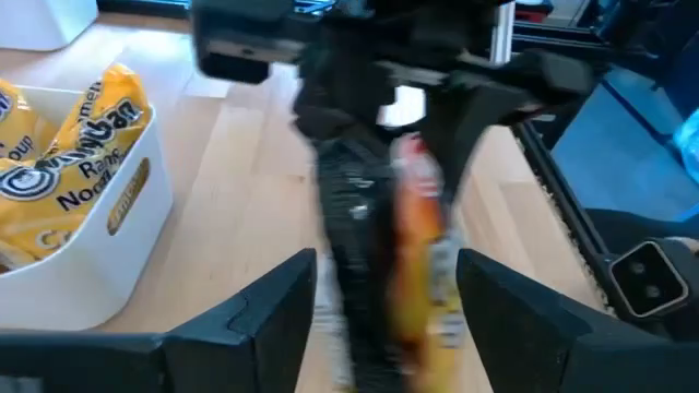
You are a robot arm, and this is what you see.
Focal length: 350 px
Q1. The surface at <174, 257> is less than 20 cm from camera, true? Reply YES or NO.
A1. NO

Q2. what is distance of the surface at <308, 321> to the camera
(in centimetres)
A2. 9.4 cm

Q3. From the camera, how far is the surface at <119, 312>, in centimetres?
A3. 22.3 cm

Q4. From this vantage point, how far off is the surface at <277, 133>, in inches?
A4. 14.2 in

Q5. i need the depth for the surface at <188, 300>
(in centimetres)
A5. 23.4 cm

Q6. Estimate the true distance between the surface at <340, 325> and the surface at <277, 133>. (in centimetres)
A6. 27.9 cm

